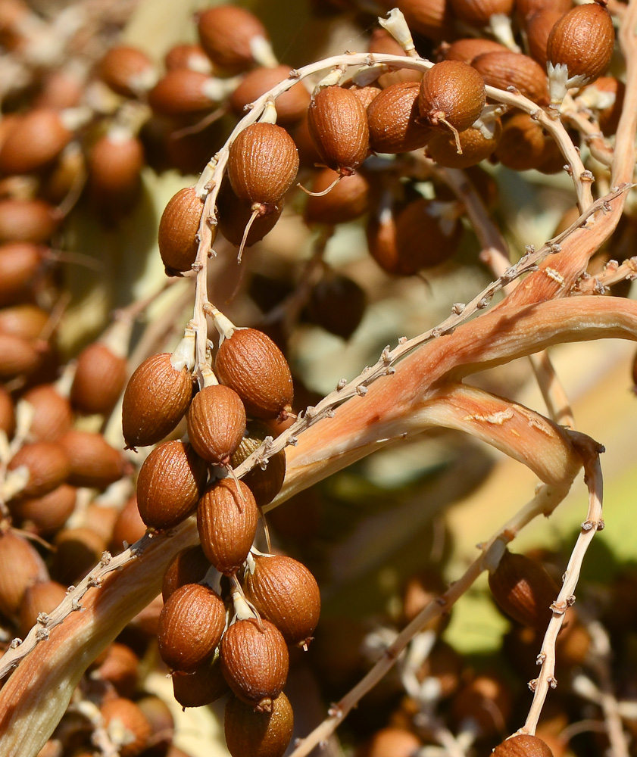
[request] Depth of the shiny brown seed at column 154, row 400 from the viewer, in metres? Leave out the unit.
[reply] 0.232
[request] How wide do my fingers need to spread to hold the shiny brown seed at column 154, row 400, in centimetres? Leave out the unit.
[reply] 1.1
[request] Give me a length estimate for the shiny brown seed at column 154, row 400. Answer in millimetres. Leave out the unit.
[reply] 17
